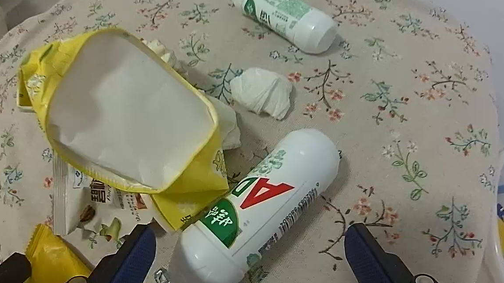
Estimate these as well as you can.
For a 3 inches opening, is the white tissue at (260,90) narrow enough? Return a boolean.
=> true
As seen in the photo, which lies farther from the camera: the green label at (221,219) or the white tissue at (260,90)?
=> white tissue
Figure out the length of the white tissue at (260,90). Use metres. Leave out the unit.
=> 0.044
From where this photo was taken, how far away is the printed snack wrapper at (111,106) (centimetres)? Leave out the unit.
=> 10.6
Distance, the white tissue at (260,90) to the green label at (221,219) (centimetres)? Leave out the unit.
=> 9.4
